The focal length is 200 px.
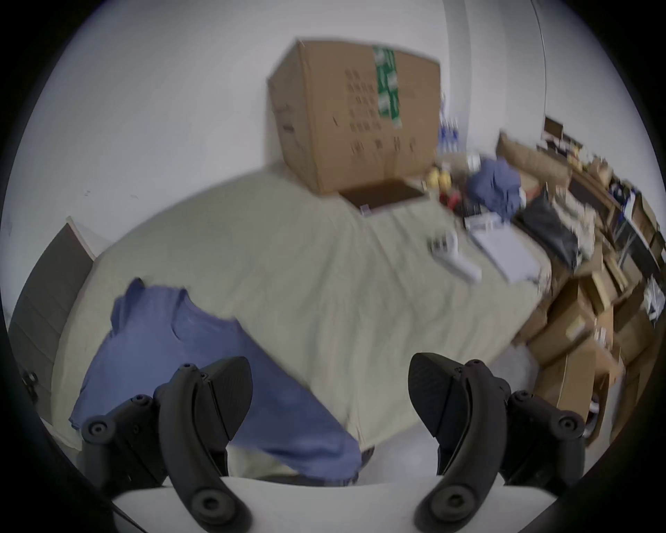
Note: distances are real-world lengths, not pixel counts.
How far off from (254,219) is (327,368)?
0.478 metres

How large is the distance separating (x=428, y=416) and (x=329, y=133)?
2.091 ft

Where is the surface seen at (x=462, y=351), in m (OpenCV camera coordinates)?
(0.220, 0.144, 0.270)

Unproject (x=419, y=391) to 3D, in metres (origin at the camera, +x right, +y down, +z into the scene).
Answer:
(0.042, 0.060, 0.077)

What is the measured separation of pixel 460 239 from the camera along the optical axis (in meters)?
0.448

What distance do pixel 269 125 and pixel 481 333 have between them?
123.5 cm

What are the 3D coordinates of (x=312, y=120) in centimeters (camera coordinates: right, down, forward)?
(-5.8, -41.3, 45.5)

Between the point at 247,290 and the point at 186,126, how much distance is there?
0.980 m

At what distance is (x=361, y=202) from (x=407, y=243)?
21.8 cm

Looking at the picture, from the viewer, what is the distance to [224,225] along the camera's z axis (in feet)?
1.853

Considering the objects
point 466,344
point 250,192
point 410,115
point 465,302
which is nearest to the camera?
point 466,344

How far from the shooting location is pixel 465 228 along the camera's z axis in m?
0.476

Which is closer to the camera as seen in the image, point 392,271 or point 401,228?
point 392,271

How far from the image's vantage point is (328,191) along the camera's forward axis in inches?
25.05

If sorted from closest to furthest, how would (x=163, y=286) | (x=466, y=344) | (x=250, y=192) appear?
(x=466, y=344), (x=163, y=286), (x=250, y=192)

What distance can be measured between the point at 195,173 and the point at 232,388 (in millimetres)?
1178

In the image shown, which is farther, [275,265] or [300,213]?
[300,213]

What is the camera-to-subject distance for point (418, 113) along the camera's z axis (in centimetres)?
54.2

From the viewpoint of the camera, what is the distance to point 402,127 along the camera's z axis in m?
0.565

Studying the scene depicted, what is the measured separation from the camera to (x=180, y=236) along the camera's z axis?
1.850 feet

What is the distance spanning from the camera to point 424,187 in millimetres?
650

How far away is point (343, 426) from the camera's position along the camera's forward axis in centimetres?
21.5

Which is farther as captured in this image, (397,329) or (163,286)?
(163,286)
